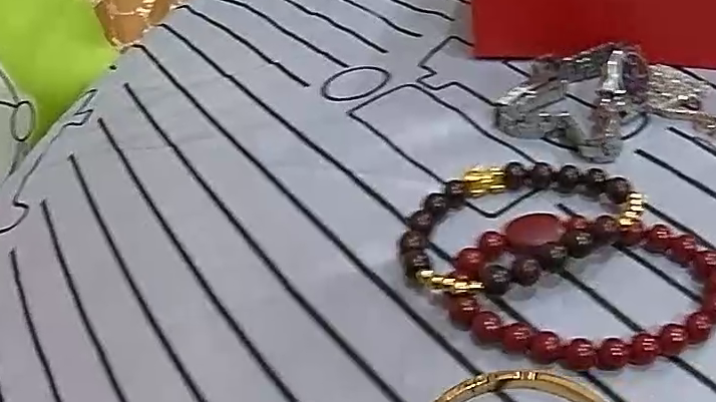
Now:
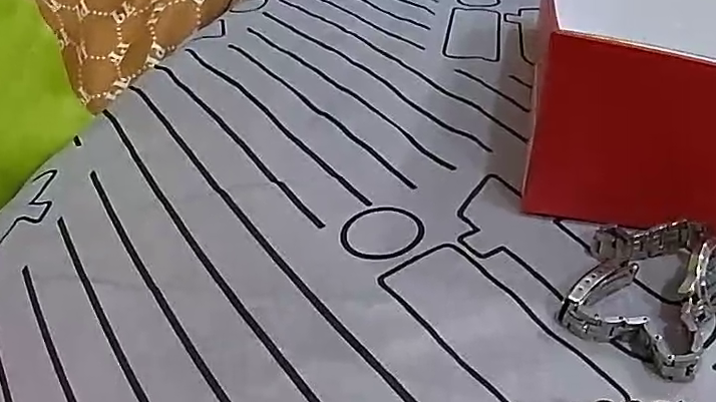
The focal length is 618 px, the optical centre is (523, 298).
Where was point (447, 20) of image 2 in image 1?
out of view
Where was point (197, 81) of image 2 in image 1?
[211, 9]
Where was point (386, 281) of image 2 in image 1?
[354, 113]
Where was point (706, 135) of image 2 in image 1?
out of view
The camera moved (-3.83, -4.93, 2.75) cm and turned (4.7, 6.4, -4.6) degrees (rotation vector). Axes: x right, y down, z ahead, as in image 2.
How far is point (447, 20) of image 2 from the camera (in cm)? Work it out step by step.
Match in image 1: out of view, so can't triangulate
Depth by eye ≈ 31.8 cm
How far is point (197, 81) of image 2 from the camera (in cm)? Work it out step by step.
Match in image 1: (211, 9)
Lens distortion: too large to triangulate
Depth by eye ≈ 24.4 cm
